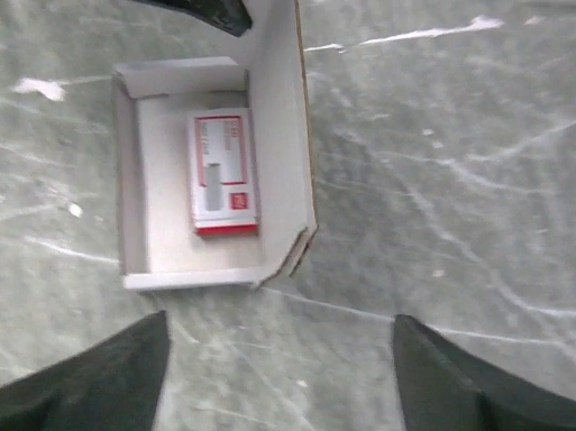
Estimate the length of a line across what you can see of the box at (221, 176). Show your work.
True span ≈ 7.7 cm
Endpoints: (217, 109), (226, 234)
Span in the image = √((226 − 217)² + (234 − 109)²) = 125 px
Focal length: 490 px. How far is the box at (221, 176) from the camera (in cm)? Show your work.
Distance from the camera = focal length × true span / span in the image = 490 × 7.7 / 125 = 30.2 cm
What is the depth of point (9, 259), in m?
0.29
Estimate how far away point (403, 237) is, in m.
0.31
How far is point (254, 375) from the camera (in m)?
0.29
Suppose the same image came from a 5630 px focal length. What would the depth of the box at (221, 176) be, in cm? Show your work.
Distance from the camera = focal length × true span / span in the image = 5630 × 7.7 / 125 = 346.8 cm
